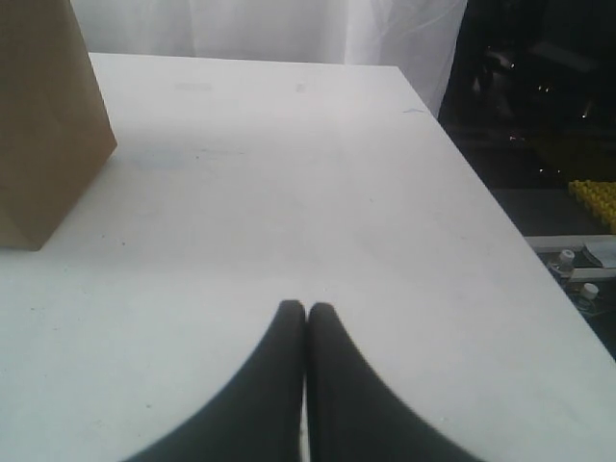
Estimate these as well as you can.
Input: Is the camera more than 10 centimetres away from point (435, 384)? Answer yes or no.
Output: Yes.
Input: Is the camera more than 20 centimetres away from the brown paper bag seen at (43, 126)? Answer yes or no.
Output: Yes.
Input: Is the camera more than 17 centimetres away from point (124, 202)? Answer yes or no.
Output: Yes.
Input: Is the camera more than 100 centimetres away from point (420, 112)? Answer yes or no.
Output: No.
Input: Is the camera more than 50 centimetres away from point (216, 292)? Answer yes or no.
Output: No.
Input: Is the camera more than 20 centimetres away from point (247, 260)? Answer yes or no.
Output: Yes.
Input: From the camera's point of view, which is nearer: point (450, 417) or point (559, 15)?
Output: Point (450, 417).
